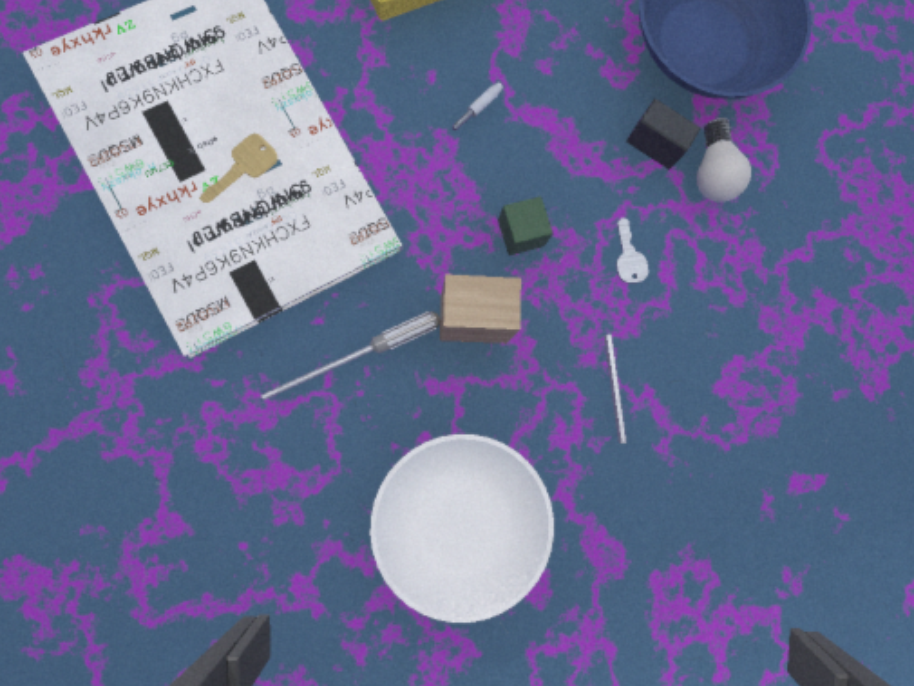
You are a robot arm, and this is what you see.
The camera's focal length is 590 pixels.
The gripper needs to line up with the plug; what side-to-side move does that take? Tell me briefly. Close to 0.5in left.
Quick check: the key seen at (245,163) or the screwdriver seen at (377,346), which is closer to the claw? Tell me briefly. the screwdriver
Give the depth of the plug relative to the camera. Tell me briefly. Roughly 16.0in.
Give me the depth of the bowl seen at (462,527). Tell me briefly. Somewhere near 14.8in.
